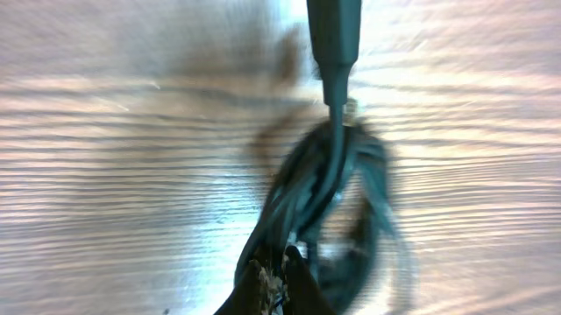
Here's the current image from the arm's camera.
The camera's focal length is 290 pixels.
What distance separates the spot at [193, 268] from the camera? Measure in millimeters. Measured from the camera, the spot at [193, 268] is 171 mm away.
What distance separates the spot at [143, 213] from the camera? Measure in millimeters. Measured from the camera, the spot at [143, 213] is 156 mm away.
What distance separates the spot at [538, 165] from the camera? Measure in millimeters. Measured from the camera, the spot at [538, 165] is 182 mm away.
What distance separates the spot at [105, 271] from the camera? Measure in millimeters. Measured from the camera, the spot at [105, 271] is 164 mm away.
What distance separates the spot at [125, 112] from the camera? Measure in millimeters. Measured from the camera, the spot at [125, 112] is 138 mm away.
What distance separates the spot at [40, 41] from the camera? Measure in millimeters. Measured from the camera, the spot at [40, 41] is 124 mm away.
